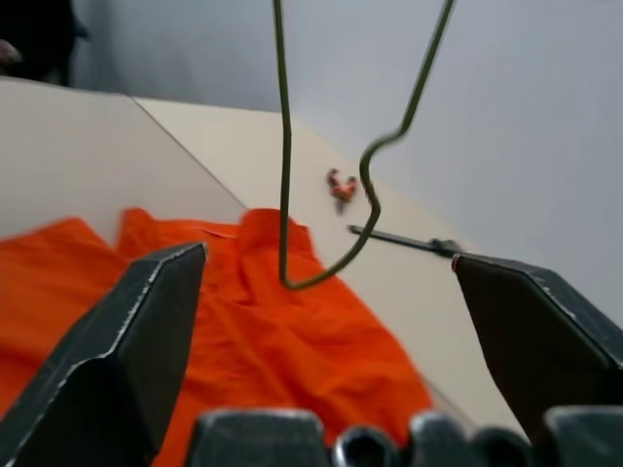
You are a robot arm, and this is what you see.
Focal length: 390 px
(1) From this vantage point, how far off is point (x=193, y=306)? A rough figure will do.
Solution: 9 centimeters
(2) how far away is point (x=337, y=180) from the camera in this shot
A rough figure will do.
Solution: 66 centimeters
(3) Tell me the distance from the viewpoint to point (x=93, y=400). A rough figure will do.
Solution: 6 centimeters
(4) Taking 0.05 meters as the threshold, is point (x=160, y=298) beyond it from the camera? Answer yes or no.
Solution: yes
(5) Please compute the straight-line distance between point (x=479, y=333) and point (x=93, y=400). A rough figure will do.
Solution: 8 centimeters
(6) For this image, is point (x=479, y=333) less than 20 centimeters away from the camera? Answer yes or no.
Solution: yes
